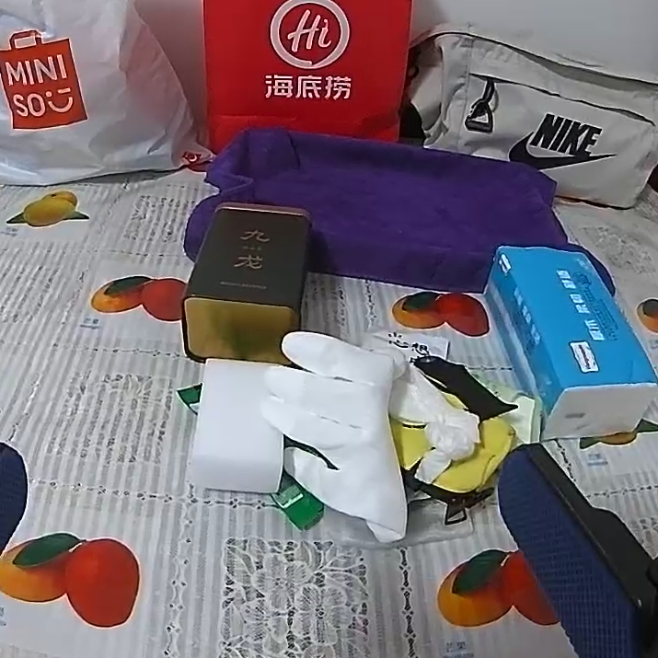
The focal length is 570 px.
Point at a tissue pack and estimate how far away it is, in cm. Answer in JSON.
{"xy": [567, 338], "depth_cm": 34.7}
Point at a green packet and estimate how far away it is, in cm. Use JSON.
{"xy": [301, 508], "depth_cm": 30.3}
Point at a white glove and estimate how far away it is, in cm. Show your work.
Pixel: (331, 404)
Edge pixels: (327, 336), (336, 509)
Size in pixels = √((336 − 327)² + (509 − 336)²) = 173 px
True size ≈ 9.4 cm
Distance from the camera = focal length × true size / size in pixels = 570 × 9.4 / 173 = 31.0 cm
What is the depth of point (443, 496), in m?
0.28
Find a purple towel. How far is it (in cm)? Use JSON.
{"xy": [398, 213], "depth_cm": 56.2}
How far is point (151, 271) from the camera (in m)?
0.48
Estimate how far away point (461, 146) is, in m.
0.62
